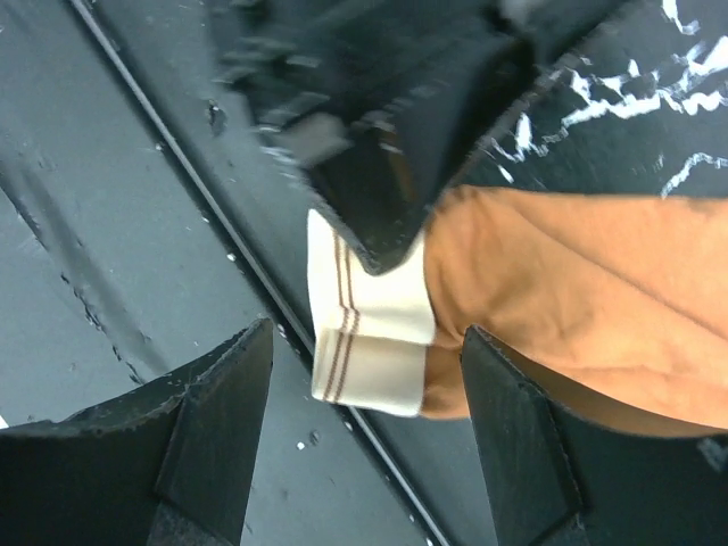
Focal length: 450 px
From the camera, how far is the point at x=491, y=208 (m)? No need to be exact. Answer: Its depth is about 0.17 m.
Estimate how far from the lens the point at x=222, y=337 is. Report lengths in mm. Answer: Maybe 180 mm.
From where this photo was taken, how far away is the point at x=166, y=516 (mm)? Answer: Estimated at 74 mm.
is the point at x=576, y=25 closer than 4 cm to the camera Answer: no
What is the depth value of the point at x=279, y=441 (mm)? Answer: Estimated at 184 mm.
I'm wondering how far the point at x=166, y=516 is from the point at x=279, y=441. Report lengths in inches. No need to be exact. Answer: It comes to 4 in.
